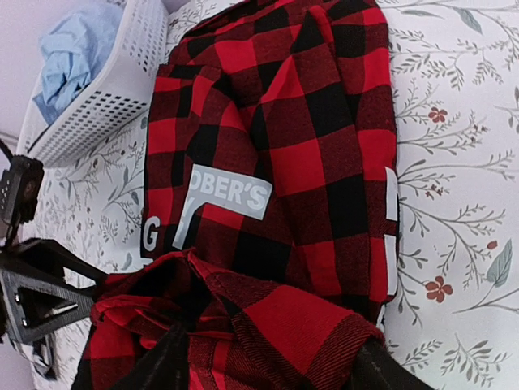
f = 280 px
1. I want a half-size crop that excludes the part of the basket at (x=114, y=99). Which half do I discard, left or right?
left
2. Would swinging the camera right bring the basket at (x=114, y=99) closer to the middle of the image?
no
